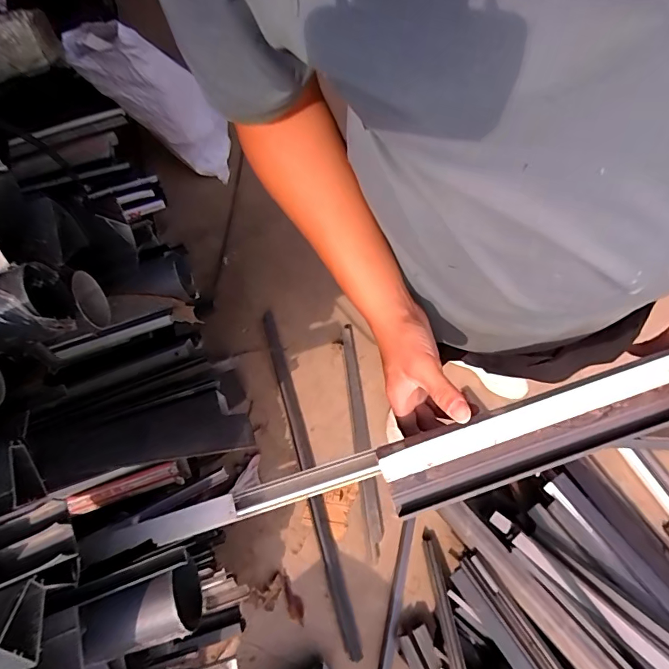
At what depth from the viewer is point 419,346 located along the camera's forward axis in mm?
417

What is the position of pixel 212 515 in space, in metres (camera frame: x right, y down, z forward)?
(-0.120, 0.179, 0.435)

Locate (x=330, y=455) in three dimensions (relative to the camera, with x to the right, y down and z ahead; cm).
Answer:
(-1.1, 37.3, 135.5)

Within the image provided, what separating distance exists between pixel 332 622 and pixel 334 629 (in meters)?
0.018

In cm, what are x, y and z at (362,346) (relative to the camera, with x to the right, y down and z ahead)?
(9.5, 3.9, 148.2)

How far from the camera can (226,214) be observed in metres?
1.710

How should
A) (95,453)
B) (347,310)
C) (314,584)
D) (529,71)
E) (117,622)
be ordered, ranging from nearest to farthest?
(529,71) < (117,622) < (95,453) < (314,584) < (347,310)

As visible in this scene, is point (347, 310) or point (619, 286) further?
point (347, 310)

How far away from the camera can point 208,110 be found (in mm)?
1575

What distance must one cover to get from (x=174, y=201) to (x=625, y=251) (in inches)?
66.65

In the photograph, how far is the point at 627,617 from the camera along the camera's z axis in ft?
3.427

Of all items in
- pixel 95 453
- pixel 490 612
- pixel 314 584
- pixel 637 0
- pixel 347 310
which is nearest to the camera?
pixel 637 0

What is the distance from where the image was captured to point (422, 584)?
4.085 ft

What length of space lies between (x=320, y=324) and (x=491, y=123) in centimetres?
131.2

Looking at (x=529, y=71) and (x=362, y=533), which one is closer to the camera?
(x=529, y=71)

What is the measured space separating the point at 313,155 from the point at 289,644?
1.282 m

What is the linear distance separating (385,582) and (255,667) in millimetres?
405

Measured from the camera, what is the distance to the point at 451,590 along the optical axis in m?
1.141

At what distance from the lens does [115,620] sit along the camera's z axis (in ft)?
0.921

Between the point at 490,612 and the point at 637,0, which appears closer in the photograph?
the point at 637,0

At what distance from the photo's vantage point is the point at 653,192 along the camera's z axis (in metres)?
0.237

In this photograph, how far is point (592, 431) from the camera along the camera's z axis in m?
0.428

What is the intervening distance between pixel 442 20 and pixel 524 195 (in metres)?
0.119
